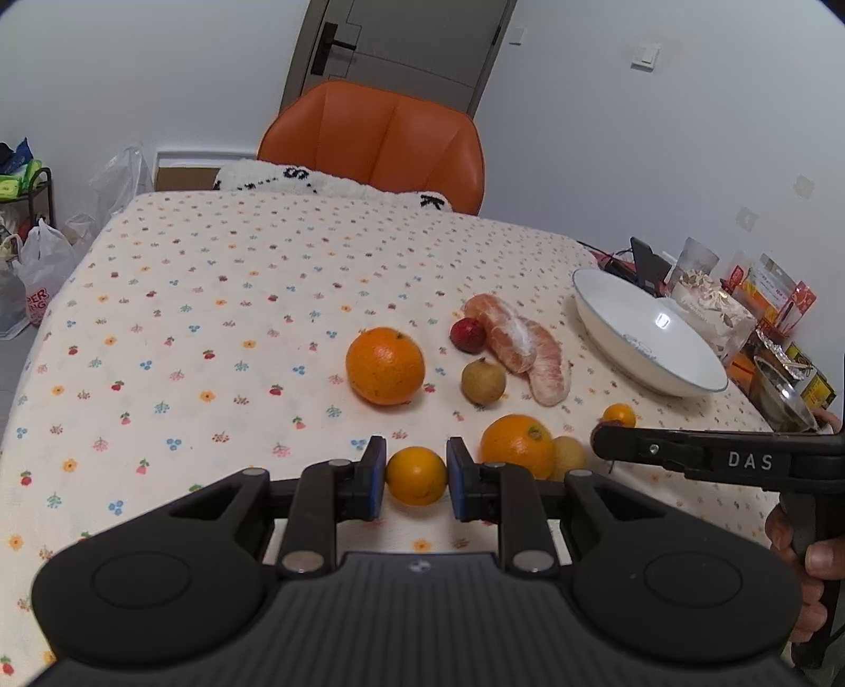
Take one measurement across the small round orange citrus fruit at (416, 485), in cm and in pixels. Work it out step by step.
Actual size ≈ 2.3 cm
Edge pixels: (416, 446), (416, 507)
Size in pixels = 507 − 446 = 61 px
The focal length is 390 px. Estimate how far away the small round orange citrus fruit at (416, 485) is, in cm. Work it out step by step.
Distance from the camera = focal length × actual size / size in pixels = 390 × 2.3 / 61 = 14.7 cm
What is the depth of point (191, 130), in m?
1.185
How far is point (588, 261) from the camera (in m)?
0.604
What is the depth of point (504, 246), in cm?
50.7
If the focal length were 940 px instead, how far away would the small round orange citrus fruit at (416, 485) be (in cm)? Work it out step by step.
Distance from the camera = focal length × actual size / size in pixels = 940 × 2.3 / 61 = 35.4 cm
